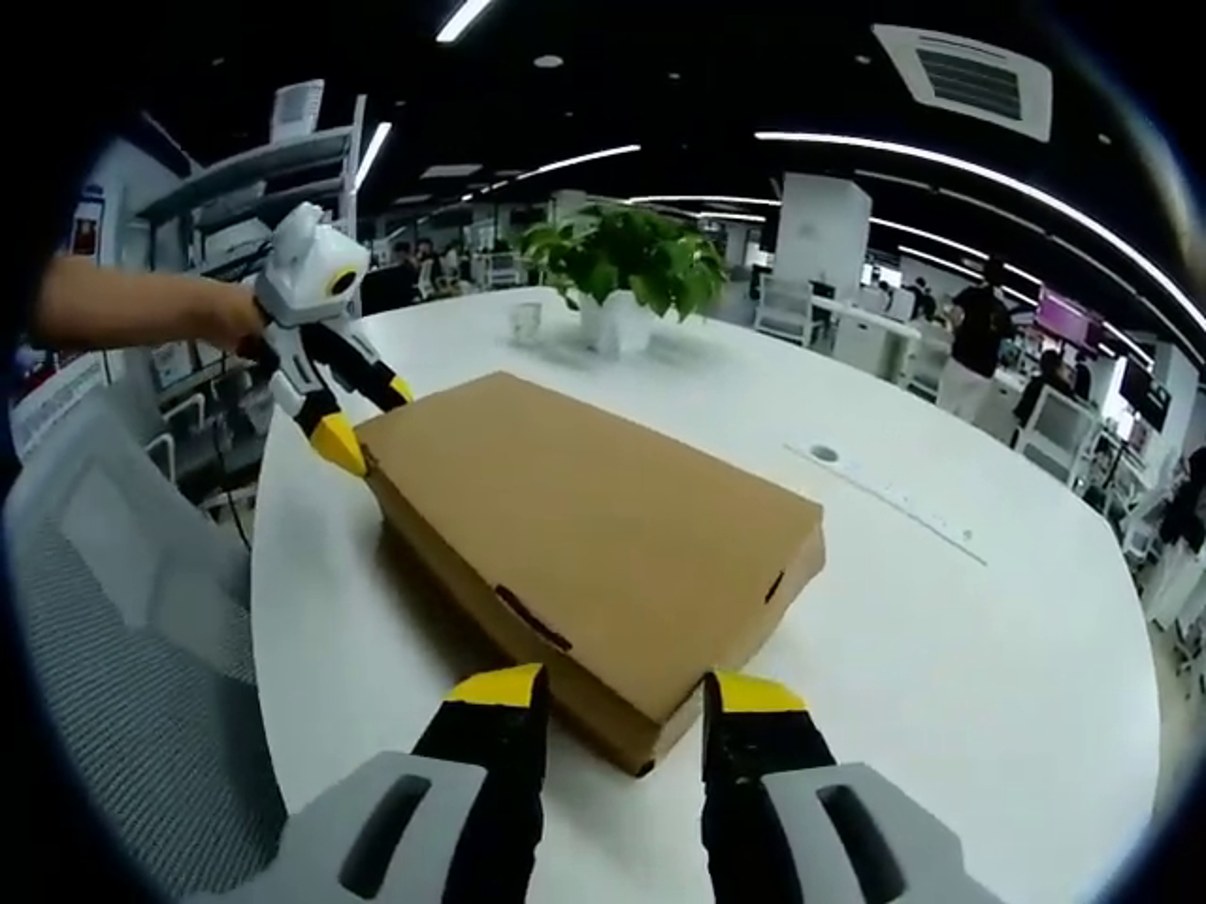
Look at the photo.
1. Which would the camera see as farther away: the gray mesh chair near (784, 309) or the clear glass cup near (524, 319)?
The gray mesh chair.
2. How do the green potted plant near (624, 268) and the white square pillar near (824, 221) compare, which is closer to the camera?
The green potted plant is in front.
